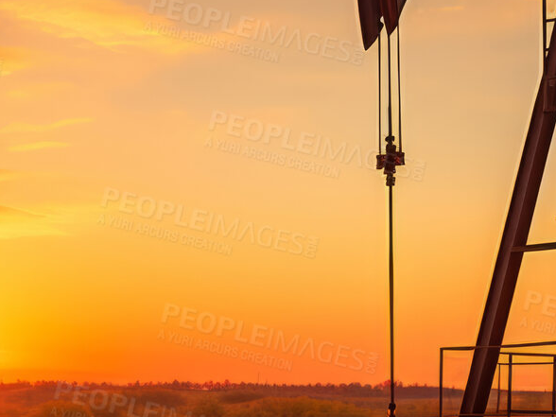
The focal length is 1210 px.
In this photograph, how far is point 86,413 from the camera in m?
72.8

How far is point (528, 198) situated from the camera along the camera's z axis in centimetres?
1665

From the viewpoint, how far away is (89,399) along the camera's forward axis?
255 feet

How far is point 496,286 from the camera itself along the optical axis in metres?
16.7

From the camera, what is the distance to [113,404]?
257 ft

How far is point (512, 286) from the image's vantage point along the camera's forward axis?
54.5 ft

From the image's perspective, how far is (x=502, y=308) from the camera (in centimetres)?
1661

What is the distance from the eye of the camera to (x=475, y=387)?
16.9 meters
